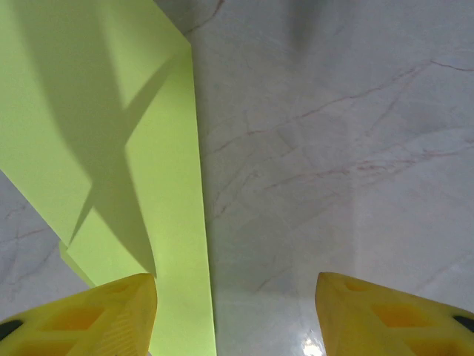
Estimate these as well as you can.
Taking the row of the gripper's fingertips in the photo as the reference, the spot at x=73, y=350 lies below it.
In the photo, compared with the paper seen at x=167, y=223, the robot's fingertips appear lower.
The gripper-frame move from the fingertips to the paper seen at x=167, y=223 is 2.9 centimetres left, 0.1 centimetres up and 3.5 centimetres forward.
